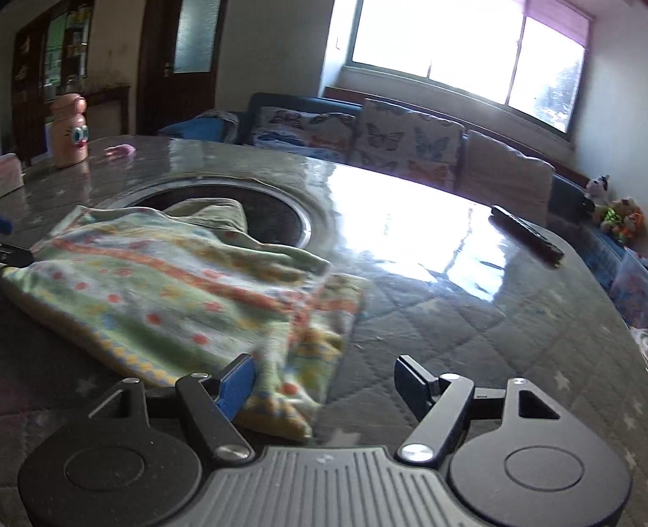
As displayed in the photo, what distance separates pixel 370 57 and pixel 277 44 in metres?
0.93

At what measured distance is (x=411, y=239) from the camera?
37.3 cm

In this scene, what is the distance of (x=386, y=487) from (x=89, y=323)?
200 millimetres

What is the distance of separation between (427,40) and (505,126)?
3.191 ft

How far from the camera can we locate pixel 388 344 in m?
0.22

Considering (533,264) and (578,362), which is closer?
(578,362)

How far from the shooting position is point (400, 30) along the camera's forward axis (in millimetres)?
2076

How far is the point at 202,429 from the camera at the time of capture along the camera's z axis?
0.06m

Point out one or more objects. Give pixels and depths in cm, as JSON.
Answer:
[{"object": "dark remote", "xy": [526, 235], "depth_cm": 46.4}]

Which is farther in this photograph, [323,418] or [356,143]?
[356,143]

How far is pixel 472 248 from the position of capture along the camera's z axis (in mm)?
386

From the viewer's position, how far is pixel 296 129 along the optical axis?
1.75 metres

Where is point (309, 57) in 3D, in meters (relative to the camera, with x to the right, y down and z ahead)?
(-0.094, -1.368, 1.754)

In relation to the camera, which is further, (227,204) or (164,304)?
(227,204)

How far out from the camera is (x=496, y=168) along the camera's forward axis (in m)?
1.56

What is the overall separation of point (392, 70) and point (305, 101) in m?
1.03

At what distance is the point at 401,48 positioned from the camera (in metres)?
2.16

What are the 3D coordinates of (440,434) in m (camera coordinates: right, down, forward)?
(0.027, 0.038, 0.060)
